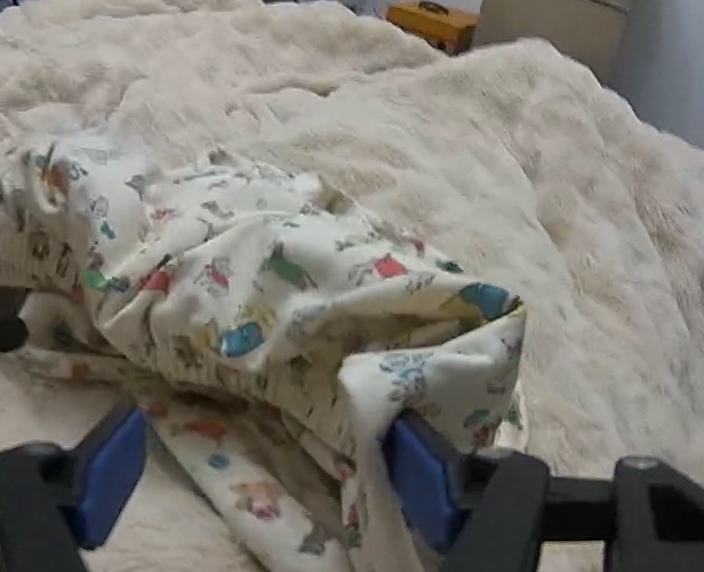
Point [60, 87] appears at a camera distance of 764 millimeters.
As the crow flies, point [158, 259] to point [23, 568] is 195 millimeters.
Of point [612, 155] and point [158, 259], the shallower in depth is point [158, 259].
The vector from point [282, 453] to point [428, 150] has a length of 445 millimeters.
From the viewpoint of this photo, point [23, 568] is 61 millimeters away.
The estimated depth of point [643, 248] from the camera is 612 millimeters.
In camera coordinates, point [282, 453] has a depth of 251 millimeters.
